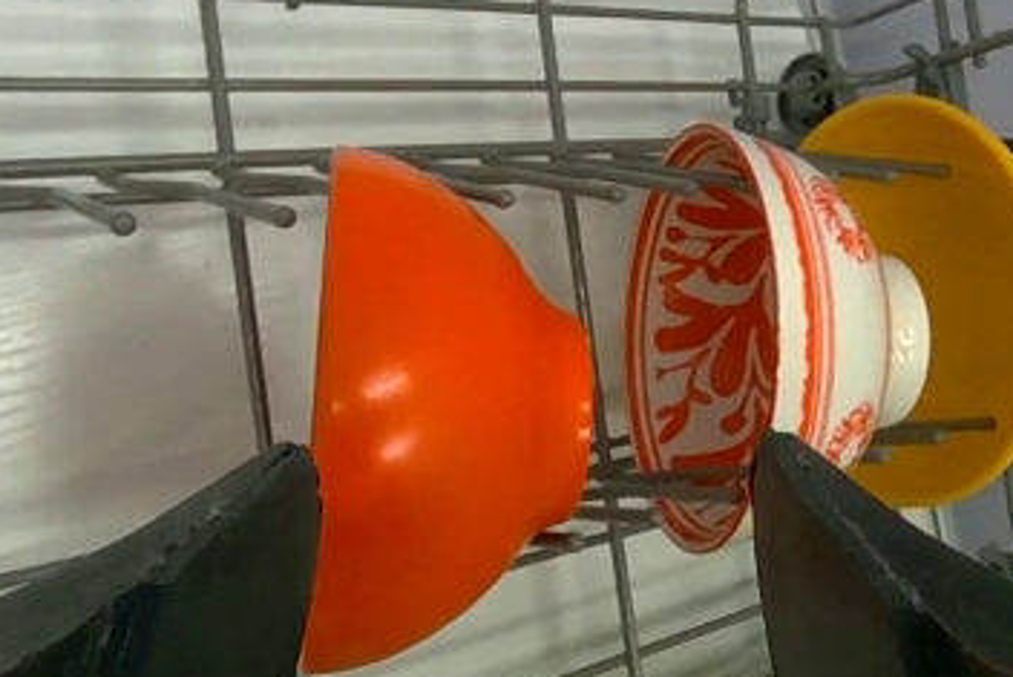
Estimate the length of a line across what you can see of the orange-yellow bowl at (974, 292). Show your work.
True size ≈ 11.6 cm
Opposite edges: (920, 96), (977, 492)
Apparent size = √((977 − 920)² + (492 − 96)²) = 400 px
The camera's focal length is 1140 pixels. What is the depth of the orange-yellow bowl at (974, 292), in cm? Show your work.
Depth = focal length × true size / apparent size = 1140 × 11.6 / 400 = 33.1 cm
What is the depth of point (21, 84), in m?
0.284
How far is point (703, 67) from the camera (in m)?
0.431
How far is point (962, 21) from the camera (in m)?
0.416
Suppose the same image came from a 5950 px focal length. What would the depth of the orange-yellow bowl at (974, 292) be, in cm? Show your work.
Depth = focal length × true size / apparent size = 5950 × 11.6 / 400 = 172.6 cm
